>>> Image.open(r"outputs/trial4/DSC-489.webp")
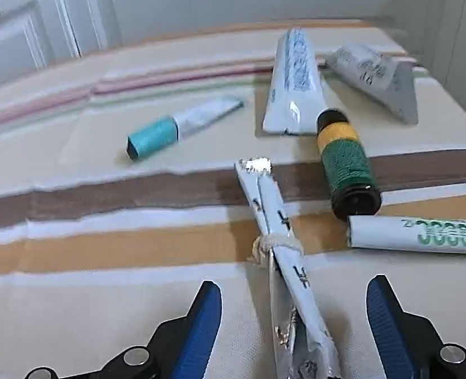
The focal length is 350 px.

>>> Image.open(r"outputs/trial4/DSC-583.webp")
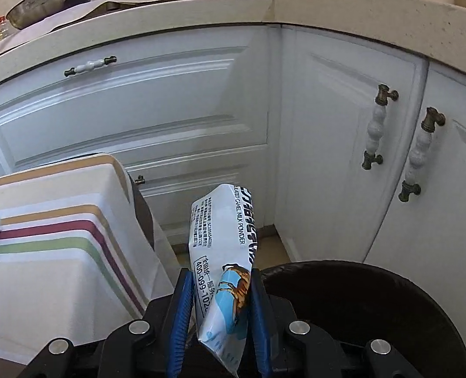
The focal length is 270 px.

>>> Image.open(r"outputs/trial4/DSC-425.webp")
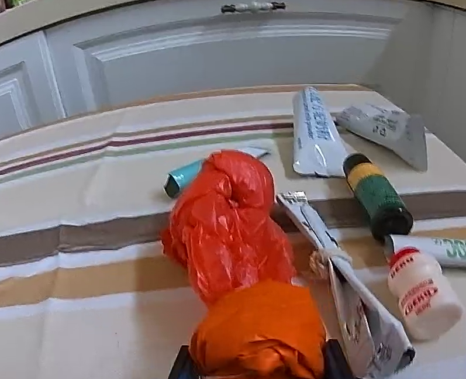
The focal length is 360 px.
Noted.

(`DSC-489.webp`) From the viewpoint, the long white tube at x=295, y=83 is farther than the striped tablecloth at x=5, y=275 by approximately 6.0 centimeters.
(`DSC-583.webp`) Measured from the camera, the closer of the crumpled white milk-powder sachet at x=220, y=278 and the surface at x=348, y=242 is the crumpled white milk-powder sachet at x=220, y=278.
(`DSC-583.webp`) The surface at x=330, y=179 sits 48.7 centimeters from the camera.
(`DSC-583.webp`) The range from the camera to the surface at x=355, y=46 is 32.4 centimeters.
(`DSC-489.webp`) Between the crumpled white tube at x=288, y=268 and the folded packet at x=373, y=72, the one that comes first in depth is the crumpled white tube.
